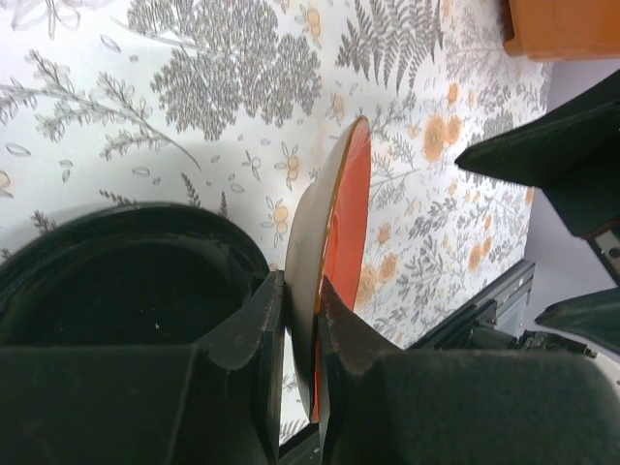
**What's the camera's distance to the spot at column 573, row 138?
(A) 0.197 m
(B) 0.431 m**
A

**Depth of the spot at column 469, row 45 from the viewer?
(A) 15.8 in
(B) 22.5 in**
A

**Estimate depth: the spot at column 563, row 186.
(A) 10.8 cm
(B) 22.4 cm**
B

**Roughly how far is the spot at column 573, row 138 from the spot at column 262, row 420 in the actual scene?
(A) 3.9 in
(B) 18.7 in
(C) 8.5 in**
C

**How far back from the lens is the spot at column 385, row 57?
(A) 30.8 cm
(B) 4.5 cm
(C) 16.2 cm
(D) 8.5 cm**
A

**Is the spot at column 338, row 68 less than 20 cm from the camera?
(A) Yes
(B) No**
B

